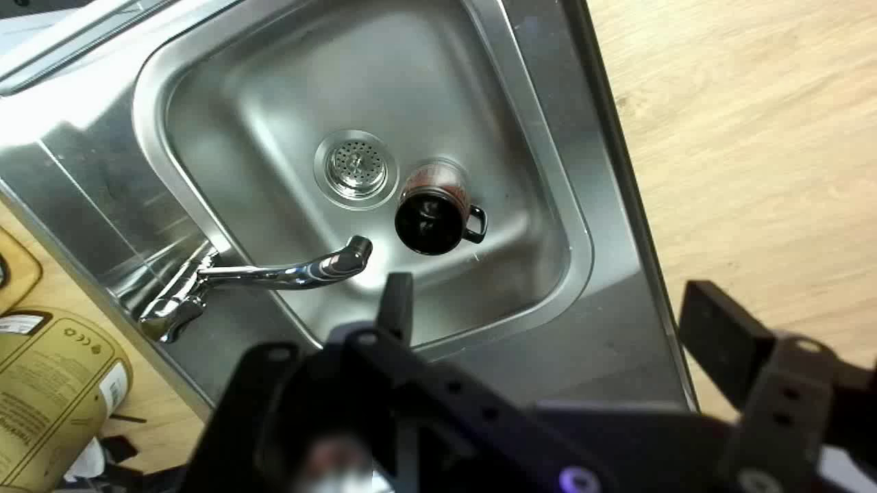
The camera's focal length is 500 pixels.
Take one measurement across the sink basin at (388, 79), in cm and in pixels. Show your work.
Real size ≈ 42.2 cm
Edge pixels: (156, 172), (565, 172)
Size in pixels = 565 − 156 = 409 px
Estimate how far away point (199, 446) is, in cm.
8.4
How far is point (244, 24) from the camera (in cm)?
45.6
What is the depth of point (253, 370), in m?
0.102
